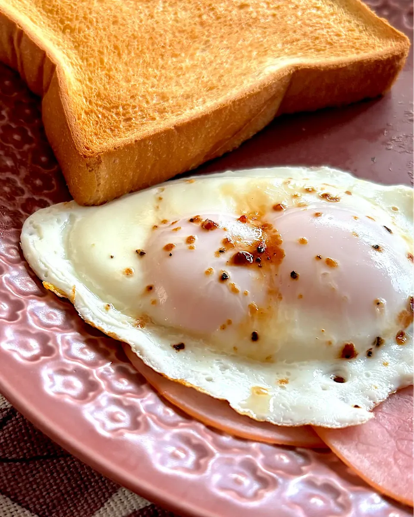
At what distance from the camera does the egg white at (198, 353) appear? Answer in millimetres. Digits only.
200

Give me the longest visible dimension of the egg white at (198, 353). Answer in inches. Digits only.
4.9

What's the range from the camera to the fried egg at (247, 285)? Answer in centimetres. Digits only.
20.1

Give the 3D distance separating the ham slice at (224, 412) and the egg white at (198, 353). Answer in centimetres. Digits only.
1.9

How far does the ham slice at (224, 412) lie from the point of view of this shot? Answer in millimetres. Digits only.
192

